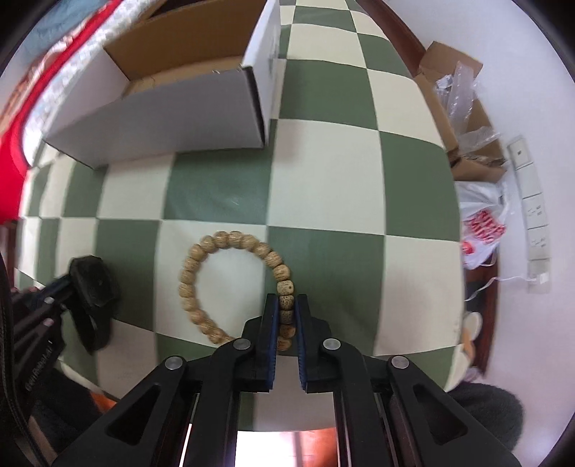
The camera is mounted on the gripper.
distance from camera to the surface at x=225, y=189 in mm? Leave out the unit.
140

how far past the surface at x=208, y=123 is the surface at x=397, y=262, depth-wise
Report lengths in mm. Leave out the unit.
20

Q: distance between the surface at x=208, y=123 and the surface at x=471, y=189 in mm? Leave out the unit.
626

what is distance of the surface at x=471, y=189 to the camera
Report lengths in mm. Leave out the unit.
421

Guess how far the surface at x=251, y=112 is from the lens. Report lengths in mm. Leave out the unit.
103

